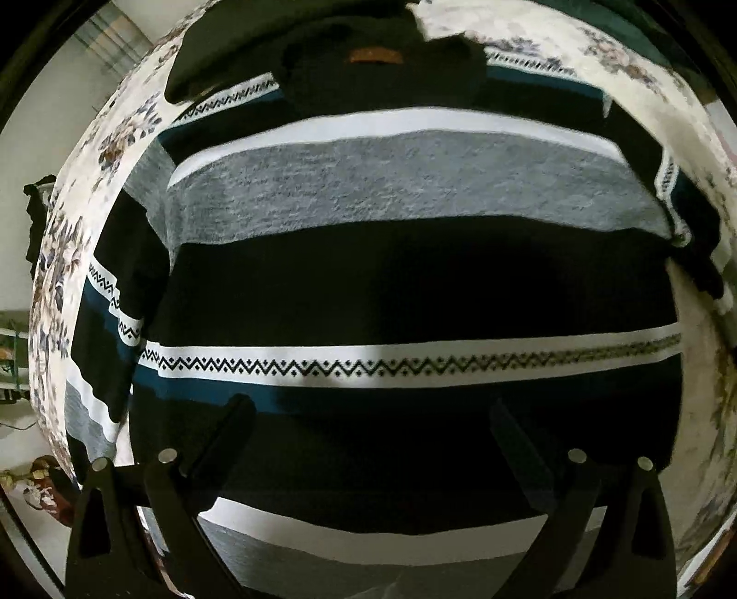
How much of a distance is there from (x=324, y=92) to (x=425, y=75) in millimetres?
78

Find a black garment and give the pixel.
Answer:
[240, 50]

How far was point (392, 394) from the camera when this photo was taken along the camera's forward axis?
5.69 inches

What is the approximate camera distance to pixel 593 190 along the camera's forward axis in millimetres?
126

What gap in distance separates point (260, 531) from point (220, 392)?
0.104 m

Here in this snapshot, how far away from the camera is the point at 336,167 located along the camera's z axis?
155 mm

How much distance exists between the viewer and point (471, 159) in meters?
0.142

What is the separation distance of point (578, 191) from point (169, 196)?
30.7 centimetres

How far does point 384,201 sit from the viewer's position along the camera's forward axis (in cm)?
15.2

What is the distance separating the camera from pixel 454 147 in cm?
14.4

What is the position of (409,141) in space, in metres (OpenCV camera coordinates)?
(0.026, -0.105, 0.149)

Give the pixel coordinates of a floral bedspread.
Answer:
(60, 257)

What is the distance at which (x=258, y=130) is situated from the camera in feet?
0.564

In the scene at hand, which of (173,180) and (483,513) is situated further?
(173,180)

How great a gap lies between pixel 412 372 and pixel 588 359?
0.109 metres

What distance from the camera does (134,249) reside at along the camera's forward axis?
0.181 meters

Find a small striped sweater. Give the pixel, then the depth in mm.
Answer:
(392, 276), 151 mm

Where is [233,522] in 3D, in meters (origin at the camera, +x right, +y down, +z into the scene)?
(-0.096, 0.151, 0.143)
